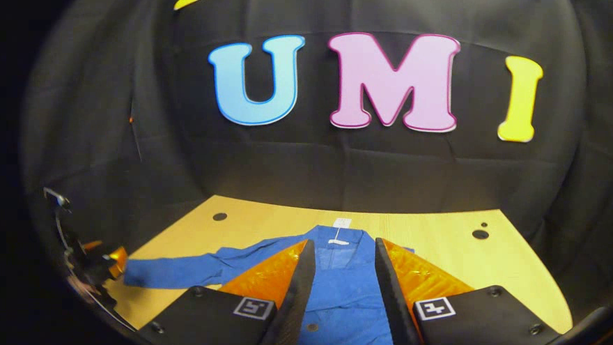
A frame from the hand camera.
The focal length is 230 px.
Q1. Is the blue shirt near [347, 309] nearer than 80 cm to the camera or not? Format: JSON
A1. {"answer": true}

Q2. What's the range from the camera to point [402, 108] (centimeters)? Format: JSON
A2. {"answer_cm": 55.5}

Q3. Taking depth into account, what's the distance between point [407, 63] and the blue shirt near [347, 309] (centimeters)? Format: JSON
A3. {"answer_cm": 67.6}

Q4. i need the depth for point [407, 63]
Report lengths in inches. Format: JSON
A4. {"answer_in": 19.2}

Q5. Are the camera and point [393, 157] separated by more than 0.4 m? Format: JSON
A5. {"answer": true}

